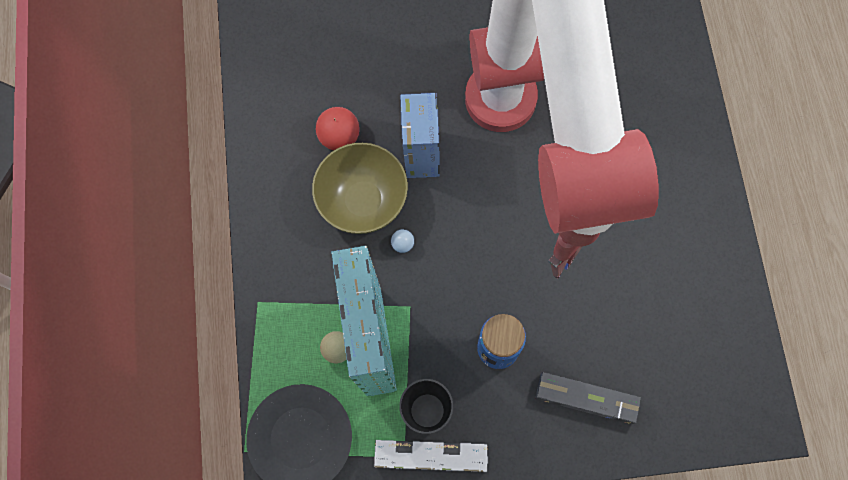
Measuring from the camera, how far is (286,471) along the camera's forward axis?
4.769ft

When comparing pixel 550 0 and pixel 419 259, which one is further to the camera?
pixel 419 259

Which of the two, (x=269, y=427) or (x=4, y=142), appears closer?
(x=269, y=427)

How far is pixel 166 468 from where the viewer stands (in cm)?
187.0

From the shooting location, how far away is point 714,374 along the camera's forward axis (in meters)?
1.492

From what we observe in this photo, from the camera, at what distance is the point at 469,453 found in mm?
1424

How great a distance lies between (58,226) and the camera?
1455mm

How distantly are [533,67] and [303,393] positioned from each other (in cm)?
69.9

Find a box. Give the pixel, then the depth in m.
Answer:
(363, 322), 1.232 m

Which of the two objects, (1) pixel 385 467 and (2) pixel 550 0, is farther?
(1) pixel 385 467

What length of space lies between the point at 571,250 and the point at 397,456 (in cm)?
51.9

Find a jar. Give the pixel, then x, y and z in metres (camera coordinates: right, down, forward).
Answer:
(501,341), at (0.127, 0.166, 1.370)

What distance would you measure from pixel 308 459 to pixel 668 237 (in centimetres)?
77.3

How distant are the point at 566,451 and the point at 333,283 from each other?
51.6cm

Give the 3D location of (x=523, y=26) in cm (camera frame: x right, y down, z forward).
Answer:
(15.0, -32.3, 126.4)

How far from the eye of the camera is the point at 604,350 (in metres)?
1.509

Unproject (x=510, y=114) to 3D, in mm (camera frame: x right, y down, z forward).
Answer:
(166, -241, 1603)

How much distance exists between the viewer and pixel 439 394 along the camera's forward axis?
1.455 meters

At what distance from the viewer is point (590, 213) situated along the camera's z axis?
95.6cm
